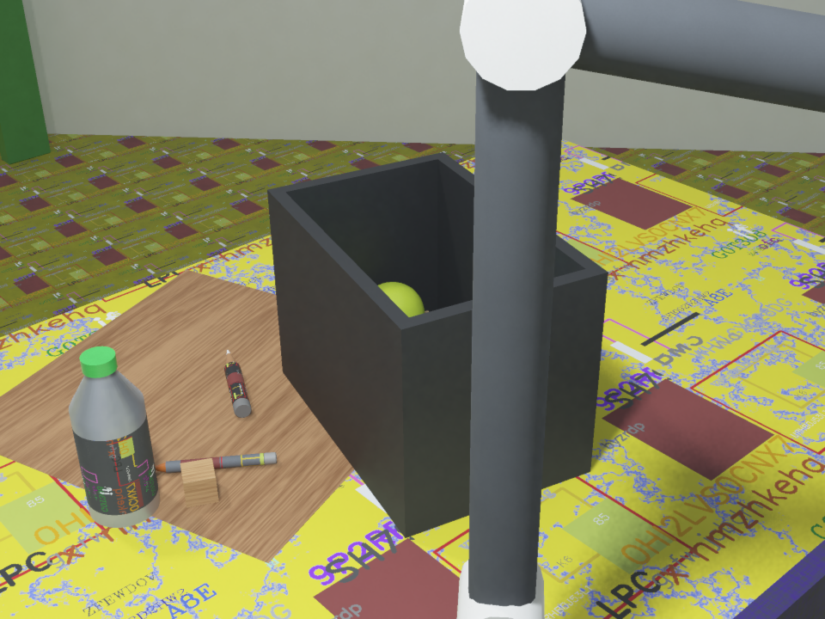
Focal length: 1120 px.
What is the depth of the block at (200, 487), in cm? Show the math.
Actual size ≈ 4.0 cm
Edges: (196, 461), (203, 503)
Size in pixels = √((203 − 196)² + (503 − 461)²) = 43 px
Distance from the camera = focal length × actual size ÷ size in pixels = 1120 × 4.0 ÷ 43 = 104.2 cm
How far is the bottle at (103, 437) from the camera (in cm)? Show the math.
Actual size ≈ 6.3 cm
Edges: (75, 442), (148, 430)
Size in pixels = √((148 − 75)² + (442 − 430)²) = 74 px
Distance from the camera = focal length × actual size ÷ size in pixels = 1120 × 6.3 ÷ 74 = 95.4 cm
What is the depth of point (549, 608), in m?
0.93
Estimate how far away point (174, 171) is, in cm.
391.6
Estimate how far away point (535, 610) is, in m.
0.75
